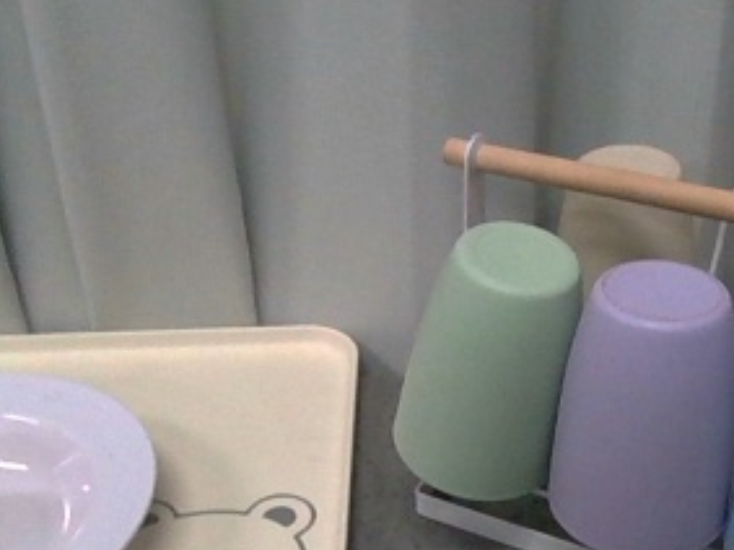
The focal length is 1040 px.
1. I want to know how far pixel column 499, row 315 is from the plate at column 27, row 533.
0.261 m
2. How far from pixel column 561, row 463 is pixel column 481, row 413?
0.038 m
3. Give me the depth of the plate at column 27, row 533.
0.500 m
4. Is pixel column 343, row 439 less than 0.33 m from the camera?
no
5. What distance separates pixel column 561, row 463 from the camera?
0.405 m
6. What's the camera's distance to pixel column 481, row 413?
0.414 m
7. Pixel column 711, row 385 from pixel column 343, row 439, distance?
0.246 m
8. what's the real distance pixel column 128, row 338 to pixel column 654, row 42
0.357 m
